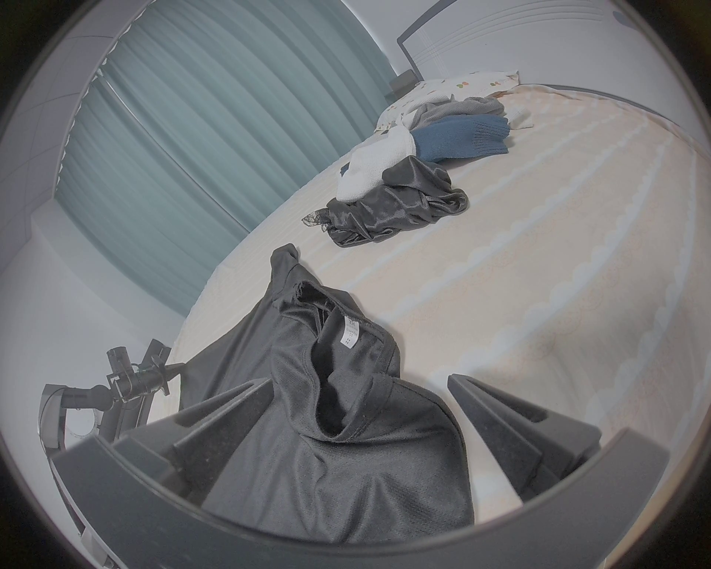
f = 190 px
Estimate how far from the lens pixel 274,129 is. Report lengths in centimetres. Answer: 108.3cm
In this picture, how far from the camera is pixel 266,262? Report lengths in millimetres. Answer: 527mm
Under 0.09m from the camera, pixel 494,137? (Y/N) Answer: N
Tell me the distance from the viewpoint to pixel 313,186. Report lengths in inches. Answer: 33.3in
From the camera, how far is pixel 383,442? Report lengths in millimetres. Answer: 106mm
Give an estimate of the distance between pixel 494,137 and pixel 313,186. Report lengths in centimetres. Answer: 79.1cm
